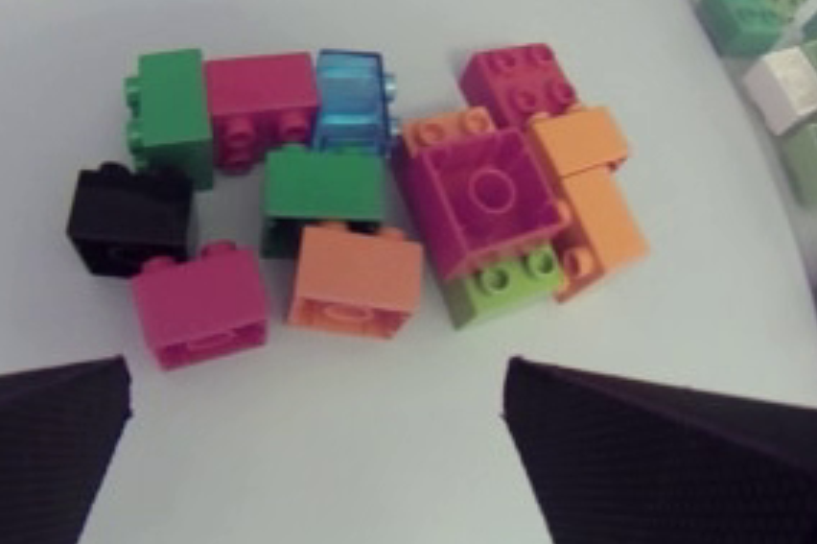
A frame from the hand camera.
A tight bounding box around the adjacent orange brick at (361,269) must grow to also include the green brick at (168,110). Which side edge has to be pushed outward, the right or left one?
left
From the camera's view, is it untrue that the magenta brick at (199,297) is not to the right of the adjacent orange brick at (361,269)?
no
